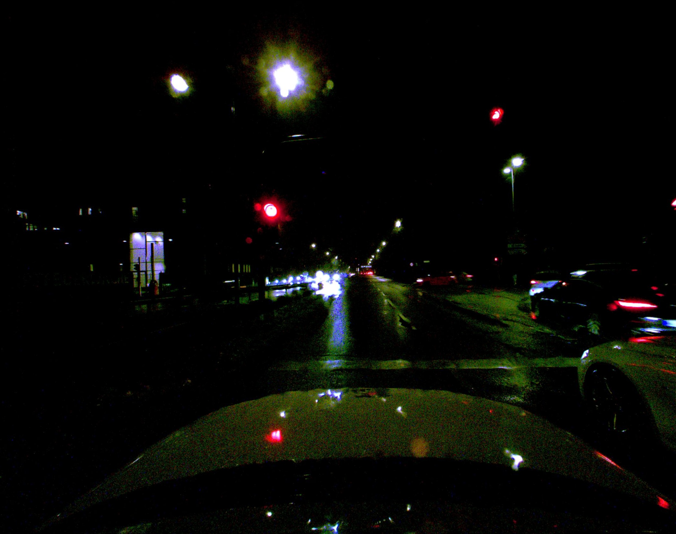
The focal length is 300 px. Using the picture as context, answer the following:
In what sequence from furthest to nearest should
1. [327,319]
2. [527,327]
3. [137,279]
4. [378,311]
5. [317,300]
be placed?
[137,279]
[317,300]
[378,311]
[327,319]
[527,327]

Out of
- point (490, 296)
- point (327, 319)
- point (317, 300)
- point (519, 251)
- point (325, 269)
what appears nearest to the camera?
point (327, 319)

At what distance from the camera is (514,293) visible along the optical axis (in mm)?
18200

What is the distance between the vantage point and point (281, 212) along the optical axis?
9088 mm

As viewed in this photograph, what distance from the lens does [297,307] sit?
1197cm

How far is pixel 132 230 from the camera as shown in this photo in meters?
45.1

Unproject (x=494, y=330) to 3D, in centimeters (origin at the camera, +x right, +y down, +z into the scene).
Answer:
(409, 163, 758)

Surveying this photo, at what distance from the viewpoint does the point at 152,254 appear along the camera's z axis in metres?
30.0

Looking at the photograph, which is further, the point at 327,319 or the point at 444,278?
the point at 444,278

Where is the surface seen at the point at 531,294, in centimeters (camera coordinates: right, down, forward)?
(985, 138, 1466)

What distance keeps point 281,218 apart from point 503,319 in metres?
7.47

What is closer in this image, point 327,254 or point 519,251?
point 519,251

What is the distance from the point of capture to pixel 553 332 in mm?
7099

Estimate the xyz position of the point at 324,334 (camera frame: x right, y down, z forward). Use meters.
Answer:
(-0.30, 1.69, 7.77)

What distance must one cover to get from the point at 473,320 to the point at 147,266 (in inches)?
1182

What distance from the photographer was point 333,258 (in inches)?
1666

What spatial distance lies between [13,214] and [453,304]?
44.0 feet

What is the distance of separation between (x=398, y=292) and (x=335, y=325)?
507 inches

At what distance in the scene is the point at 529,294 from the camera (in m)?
14.6

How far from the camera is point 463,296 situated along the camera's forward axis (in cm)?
1720

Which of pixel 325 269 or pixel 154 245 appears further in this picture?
pixel 325 269

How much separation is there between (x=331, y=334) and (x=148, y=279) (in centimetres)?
3570

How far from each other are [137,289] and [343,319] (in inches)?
1005
